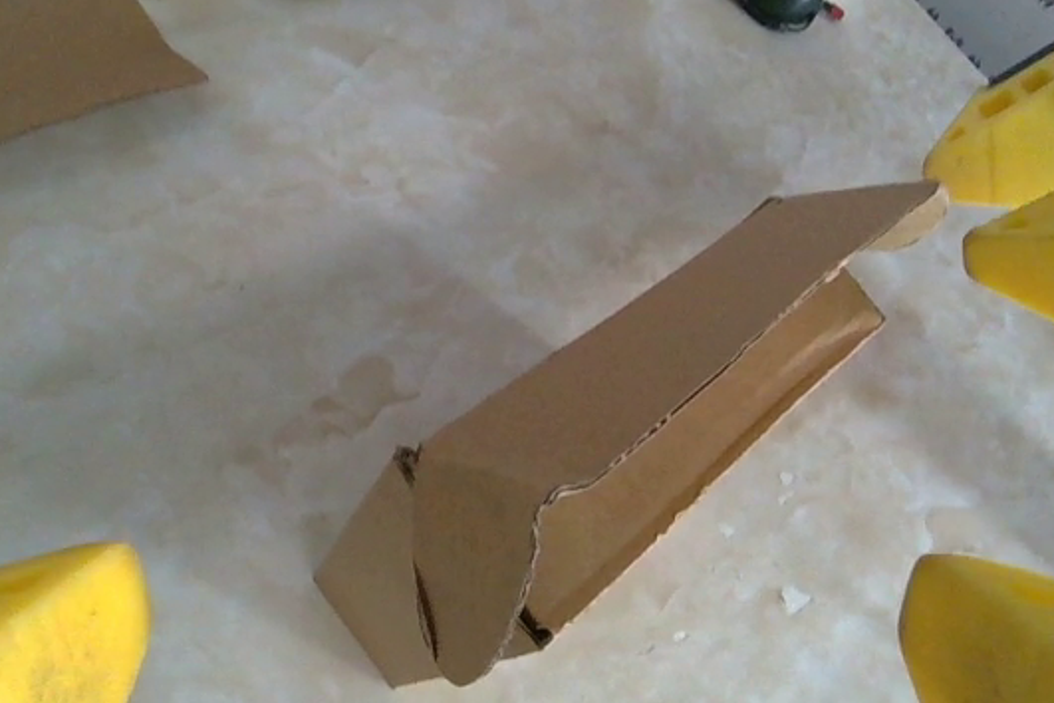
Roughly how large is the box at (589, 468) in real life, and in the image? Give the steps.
Physical size ≈ 20.3 cm
Endpoints: (351, 630), (858, 287)
Size in pixels = √((858 − 351)² + (630 − 287)²) = 612 px
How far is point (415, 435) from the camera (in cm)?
32.9
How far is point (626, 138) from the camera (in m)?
0.46
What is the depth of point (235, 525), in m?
0.29
